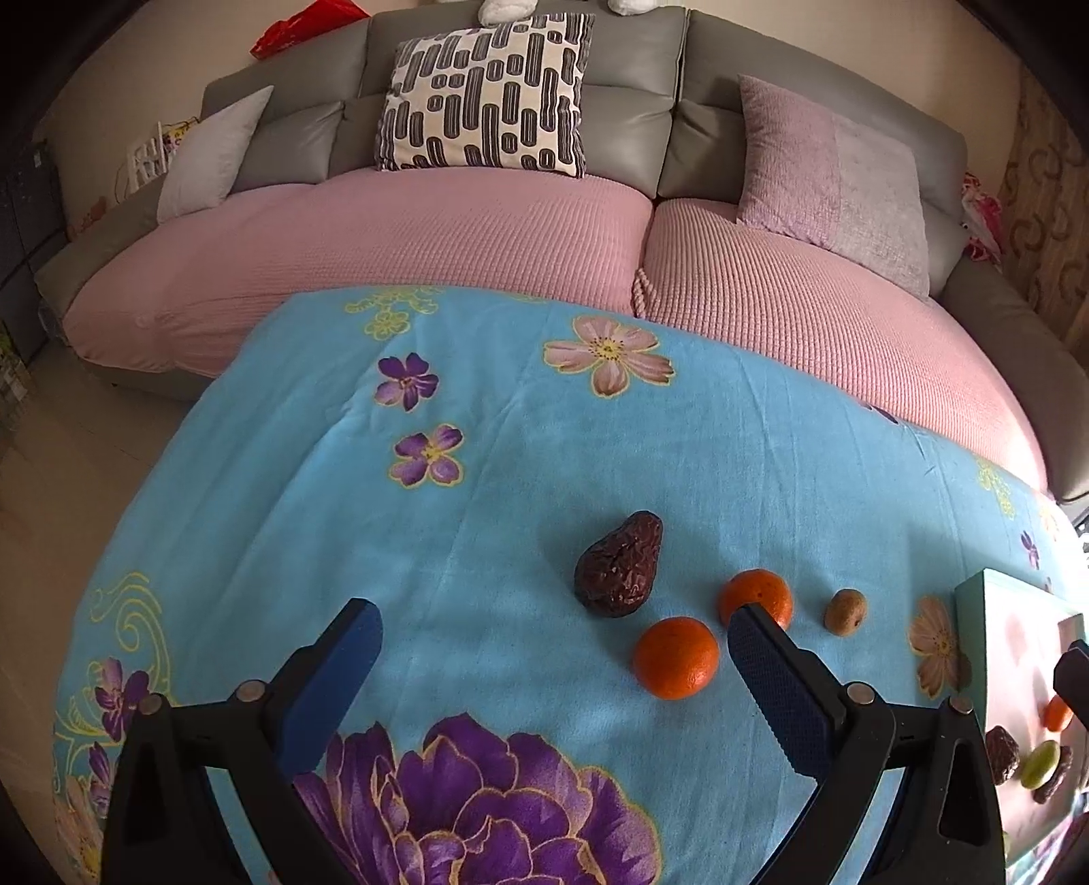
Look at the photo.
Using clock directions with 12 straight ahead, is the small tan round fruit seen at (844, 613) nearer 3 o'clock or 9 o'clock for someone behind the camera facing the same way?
3 o'clock

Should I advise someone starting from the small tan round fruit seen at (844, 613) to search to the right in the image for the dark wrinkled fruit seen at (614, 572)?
no

